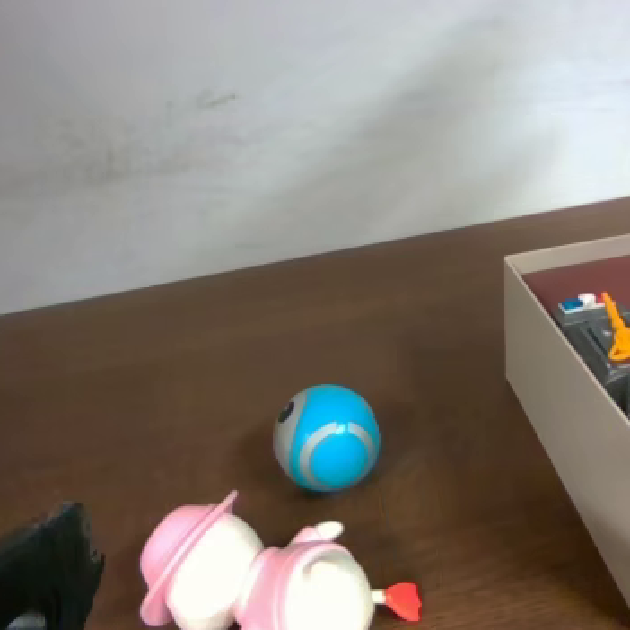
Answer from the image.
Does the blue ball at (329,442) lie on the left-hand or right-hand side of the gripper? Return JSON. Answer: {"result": "left"}
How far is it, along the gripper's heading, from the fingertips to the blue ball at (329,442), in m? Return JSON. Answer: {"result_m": 0.174}
